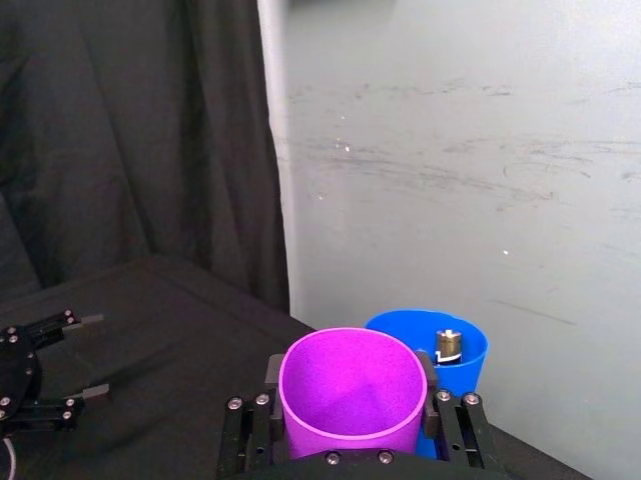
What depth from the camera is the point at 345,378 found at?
165 mm

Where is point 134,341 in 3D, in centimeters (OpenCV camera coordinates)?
(-25.4, 13.9, 53.8)

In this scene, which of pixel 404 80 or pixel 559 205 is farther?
pixel 404 80

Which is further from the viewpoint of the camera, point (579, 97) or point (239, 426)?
point (579, 97)

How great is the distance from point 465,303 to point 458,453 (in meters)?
0.621

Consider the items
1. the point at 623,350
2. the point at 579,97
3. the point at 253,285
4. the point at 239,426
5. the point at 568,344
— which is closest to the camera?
the point at 239,426

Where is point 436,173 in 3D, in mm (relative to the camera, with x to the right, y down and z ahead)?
(195, -113, 660)

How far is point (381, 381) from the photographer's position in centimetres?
16.1

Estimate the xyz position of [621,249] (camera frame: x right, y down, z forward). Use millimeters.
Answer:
(391, 11, 506)

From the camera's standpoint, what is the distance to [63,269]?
28.94 inches

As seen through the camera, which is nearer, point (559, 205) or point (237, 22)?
point (559, 205)

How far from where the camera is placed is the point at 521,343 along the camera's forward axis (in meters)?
0.649

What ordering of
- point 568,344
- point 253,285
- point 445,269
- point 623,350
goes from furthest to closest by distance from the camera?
point 253,285 > point 445,269 > point 568,344 > point 623,350

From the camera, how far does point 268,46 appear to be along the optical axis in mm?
822

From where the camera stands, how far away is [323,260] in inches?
37.28

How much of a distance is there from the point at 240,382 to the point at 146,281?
35.1 cm

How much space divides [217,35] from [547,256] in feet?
2.329

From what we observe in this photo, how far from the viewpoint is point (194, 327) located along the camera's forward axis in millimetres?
560

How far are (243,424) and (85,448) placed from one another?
13.47 inches

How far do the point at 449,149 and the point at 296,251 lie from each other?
19.43 inches

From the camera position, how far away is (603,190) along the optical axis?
500 millimetres

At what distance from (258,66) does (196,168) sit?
0.251m

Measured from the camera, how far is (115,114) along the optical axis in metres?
0.710
